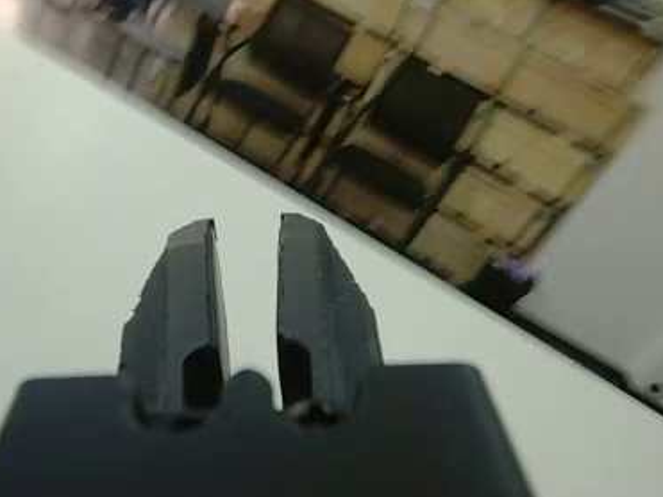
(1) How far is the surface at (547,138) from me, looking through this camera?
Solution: 254.6 centimetres
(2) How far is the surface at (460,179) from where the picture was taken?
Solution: 264.5 centimetres
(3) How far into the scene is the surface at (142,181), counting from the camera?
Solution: 45.3 centimetres
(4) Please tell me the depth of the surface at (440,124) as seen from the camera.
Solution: 246.9 centimetres
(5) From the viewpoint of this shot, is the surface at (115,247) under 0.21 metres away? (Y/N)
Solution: N
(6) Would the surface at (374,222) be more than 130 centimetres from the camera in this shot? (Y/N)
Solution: Y
